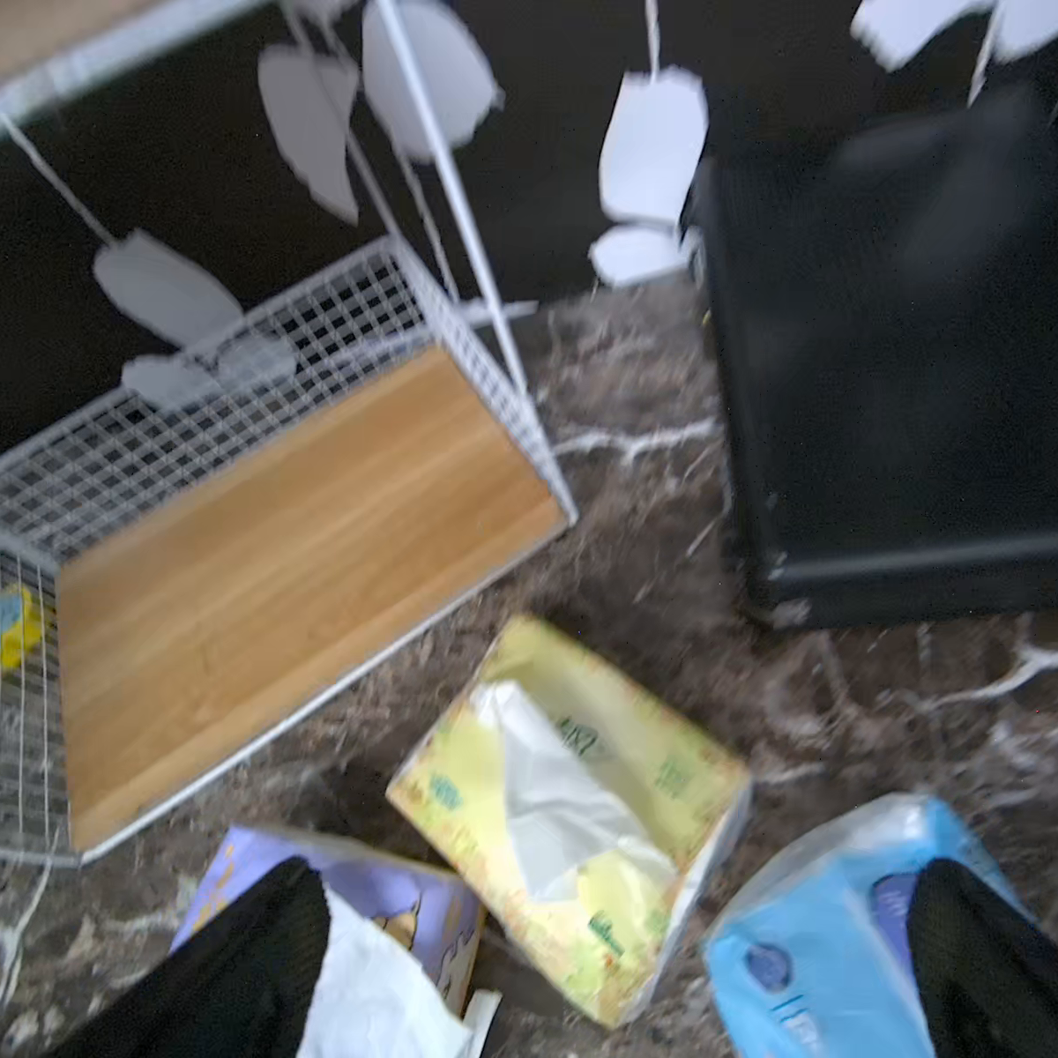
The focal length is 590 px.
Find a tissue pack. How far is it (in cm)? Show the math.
Pixel: (568, 791)
Edge pixels: (439, 720), (691, 908)
Size in the image = sqrt((691 - 439)^2 + (908 - 720)^2) = 314 px
True size ≈ 12.3 cm
Distance = focal length * true size / size in the image = 590 * 12.3 / 314 = 23.1 cm
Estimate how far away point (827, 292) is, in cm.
31.3
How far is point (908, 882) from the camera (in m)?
0.203
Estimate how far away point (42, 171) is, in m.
0.360
